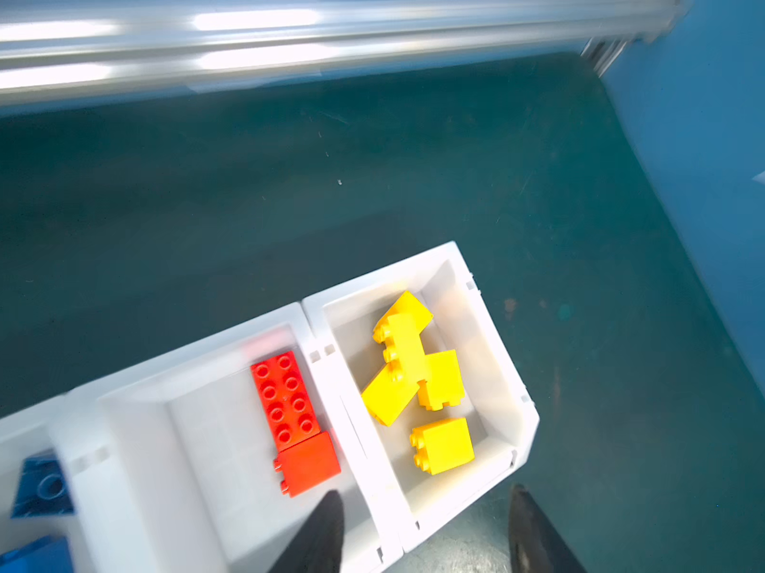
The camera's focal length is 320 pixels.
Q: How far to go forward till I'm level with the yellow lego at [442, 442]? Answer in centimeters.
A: ~11.9 cm
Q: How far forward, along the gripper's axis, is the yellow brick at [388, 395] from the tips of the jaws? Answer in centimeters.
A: ~13.0 cm
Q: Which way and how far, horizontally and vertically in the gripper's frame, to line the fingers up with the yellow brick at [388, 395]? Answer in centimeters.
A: left: 2.7 cm; down: 8.0 cm
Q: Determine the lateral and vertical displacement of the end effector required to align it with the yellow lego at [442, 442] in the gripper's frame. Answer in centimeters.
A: right: 1.5 cm; down: 11.5 cm
